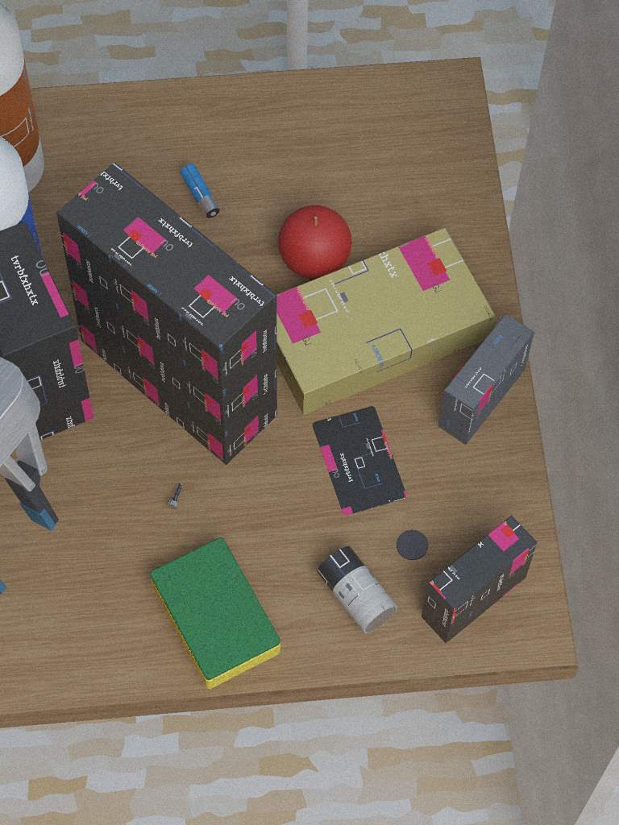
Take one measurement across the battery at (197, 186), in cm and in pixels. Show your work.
Physical span: about 5.3 cm
Endpoints: (185, 165), (214, 216)
Span in pixels = sqrt((214 - 185)^2 + (216 - 165)^2) = 59 px
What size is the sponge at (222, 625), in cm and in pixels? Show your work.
Physical span: about 10.1 cm
Endpoints: (184, 554), (246, 669)
Span in pixels = sqrt((246 - 184)^2 + (669 - 554)^2) = 131 px
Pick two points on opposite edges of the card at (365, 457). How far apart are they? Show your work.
Physical span: about 5.3 cm
Endpoints: (328, 471), (389, 449)
Span in pixels = sqrt((389 - 328)^2 + (471 - 449)^2) = 65 px
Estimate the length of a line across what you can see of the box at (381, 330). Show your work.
Physical span: about 9.9 cm
Endpoints: (354, 264), (400, 374)
Span in pixels = sqrt((400 - 354)^2 + (374 - 264)^2) = 119 px
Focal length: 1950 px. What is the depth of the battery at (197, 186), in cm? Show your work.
Distance from the camera = focal length * physical span / span in pixels = 1950 * 5.3 / 59 = 175.2 cm
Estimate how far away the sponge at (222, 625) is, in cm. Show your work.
Distance from the camera = focal length * physical span / span in pixels = 1950 * 10.1 / 131 = 150.3 cm
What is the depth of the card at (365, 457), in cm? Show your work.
Distance from the camera = focal length * physical span / span in pixels = 1950 * 5.3 / 65 = 159.0 cm
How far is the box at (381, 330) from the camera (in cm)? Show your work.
Distance from the camera = focal length * physical span / span in pixels = 1950 * 9.9 / 119 = 162.2 cm
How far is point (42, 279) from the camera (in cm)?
146.6
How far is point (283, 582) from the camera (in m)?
1.534
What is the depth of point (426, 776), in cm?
231.4
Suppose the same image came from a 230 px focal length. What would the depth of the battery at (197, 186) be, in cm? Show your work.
Distance from the camera = focal length * physical span / span in pixels = 230 * 5.3 / 59 = 20.7 cm
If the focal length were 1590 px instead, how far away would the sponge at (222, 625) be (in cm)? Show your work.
Distance from the camera = focal length * physical span / span in pixels = 1590 * 10.1 / 131 = 122.6 cm
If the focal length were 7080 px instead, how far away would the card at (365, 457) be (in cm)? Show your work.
Distance from the camera = focal length * physical span / span in pixels = 7080 * 5.3 / 65 = 577.3 cm
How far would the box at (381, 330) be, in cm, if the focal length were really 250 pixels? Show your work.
Distance from the camera = focal length * physical span / span in pixels = 250 * 9.9 / 119 = 20.8 cm
